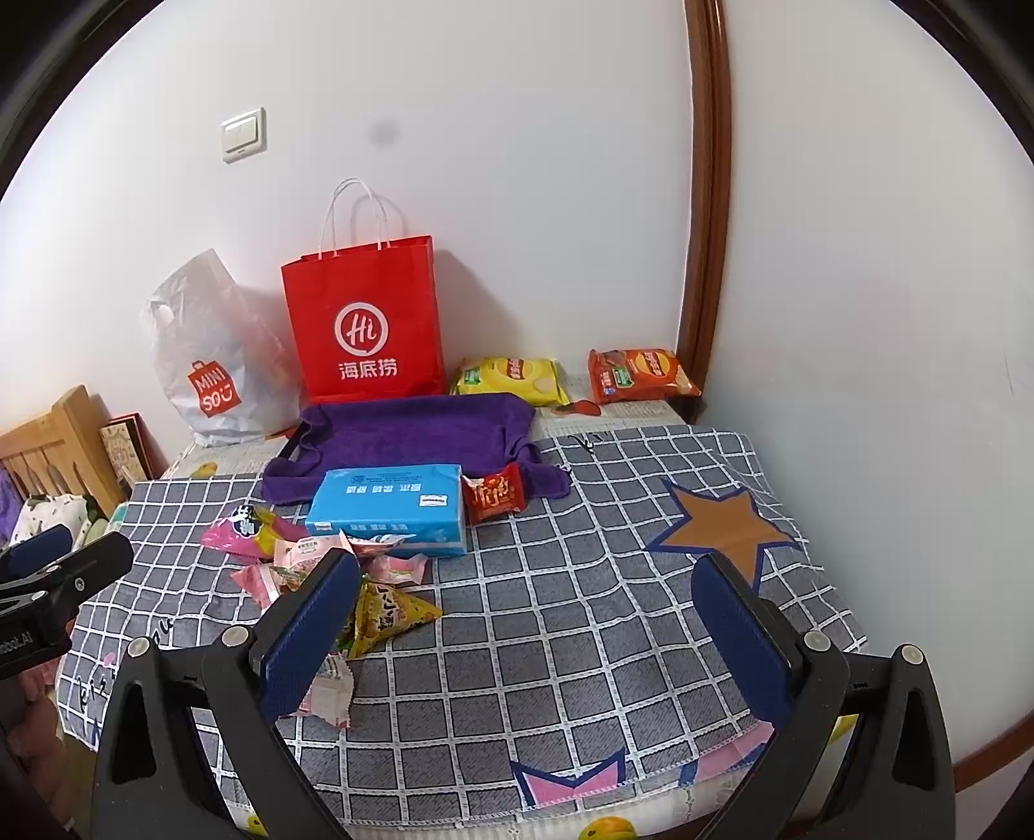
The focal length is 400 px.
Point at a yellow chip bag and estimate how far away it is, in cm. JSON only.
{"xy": [533, 380], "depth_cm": 65.4}
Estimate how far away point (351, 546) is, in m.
0.33
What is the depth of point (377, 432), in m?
0.58
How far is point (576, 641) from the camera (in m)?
0.29
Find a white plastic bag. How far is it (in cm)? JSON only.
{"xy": [224, 371], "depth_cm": 48.6}
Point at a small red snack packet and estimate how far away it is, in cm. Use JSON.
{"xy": [497, 494], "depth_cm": 41.6}
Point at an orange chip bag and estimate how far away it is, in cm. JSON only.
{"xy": [619, 375], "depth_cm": 67.4}
